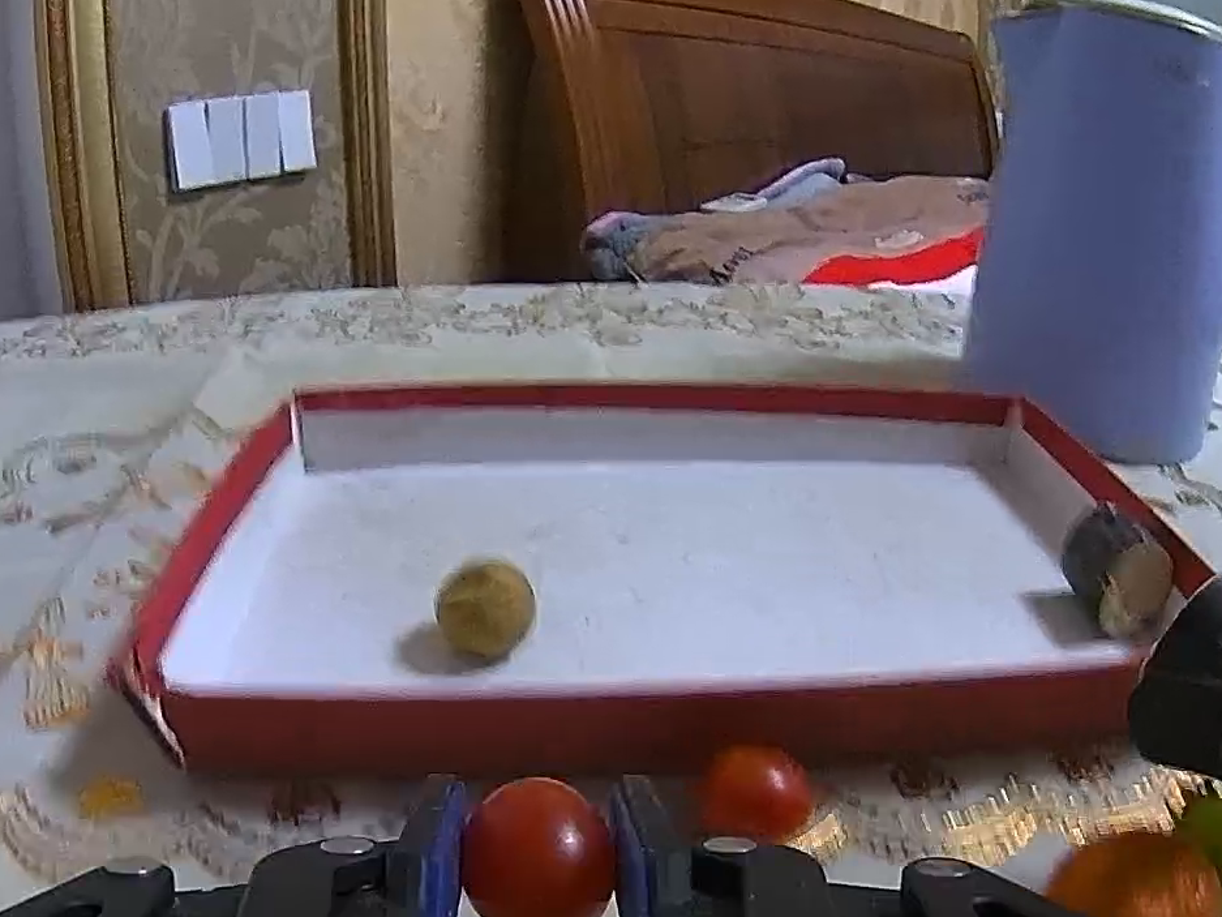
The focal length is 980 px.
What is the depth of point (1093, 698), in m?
0.235
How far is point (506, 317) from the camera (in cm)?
60.9
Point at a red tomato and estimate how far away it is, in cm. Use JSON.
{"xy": [540, 860], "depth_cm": 13.0}
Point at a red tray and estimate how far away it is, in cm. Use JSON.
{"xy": [625, 710], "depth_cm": 22.7}
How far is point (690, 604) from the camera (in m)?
0.313
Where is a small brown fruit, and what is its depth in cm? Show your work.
Location: (484, 608)
Edge pixels: (434, 613), (536, 613)
Apparent size = 536 − 434 = 102 px
True size ≈ 2.9 cm
Distance from the camera = focal length × true size / apparent size = 980 × 2.9 / 102 = 27.9 cm
